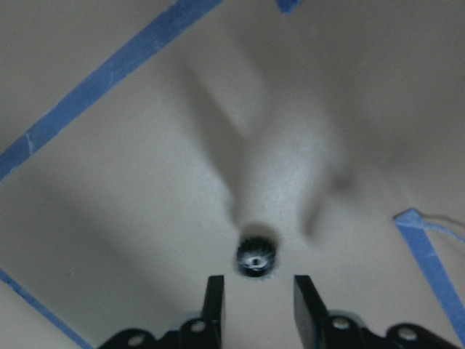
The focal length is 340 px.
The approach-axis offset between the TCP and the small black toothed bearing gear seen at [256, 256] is 2.5 cm.
